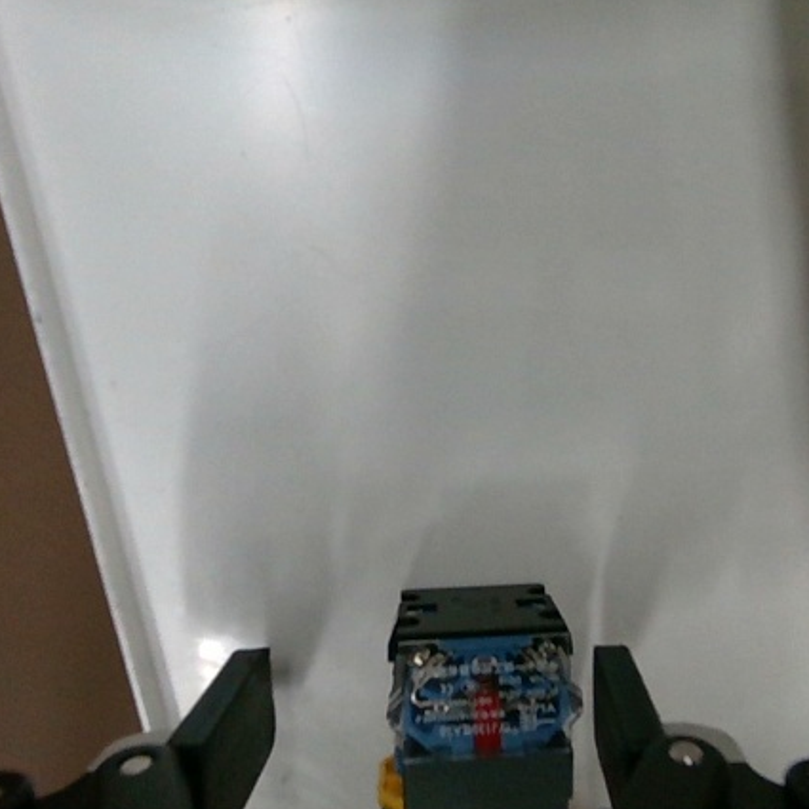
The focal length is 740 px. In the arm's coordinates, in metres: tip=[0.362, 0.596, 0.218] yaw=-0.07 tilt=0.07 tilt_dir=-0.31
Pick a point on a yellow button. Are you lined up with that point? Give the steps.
Yellow button: pixel (391, 789)
Spot straight below the gripper: (431, 674)
Error right in the picture ≈ -0.008 m
Error up in the picture ≈ -0.008 m
Picture right, in the arm's axes = (cos(yaw), sin(yaw)) = (cos(-0.07), sin(-0.07)) = (0.998, -0.070)
Picture up, in the arm's axes = (-sin(yaw), cos(yaw)) = (0.070, 0.998)
Move = error right * picture right + error up * picture up = -0.008 * (0.998, -0.070) + (-0.008) * (0.070, 0.998) = (-0.009, -0.007) m
New position = tip + move = (0.362, 0.596) + (-0.009, -0.007) = (0.353, 0.589) m
Length of the move = sqrt((-0.009)^2 + (-0.007)^2) = 0.011 m
Lined up (within 0.02 m)? 0.011 < 0.02, so yes
